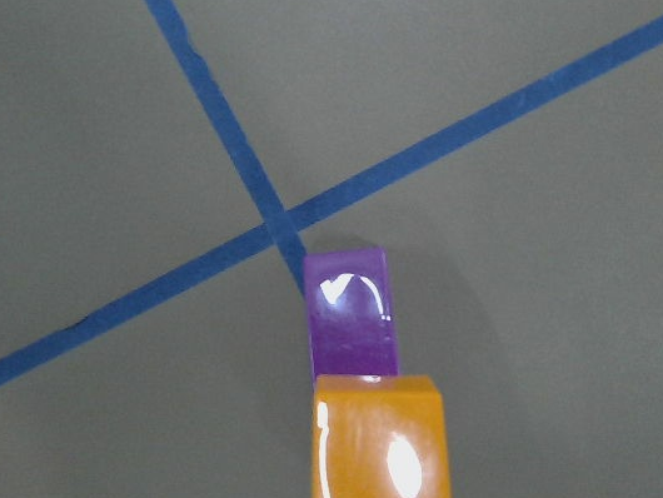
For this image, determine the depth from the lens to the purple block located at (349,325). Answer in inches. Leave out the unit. 8.2
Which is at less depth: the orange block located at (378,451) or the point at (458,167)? orange block located at (378,451)
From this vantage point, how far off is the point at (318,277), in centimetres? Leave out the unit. 21.2
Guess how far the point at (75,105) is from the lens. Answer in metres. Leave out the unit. 0.239
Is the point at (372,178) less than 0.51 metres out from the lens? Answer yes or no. Yes.
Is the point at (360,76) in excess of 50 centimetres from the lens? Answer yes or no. No.
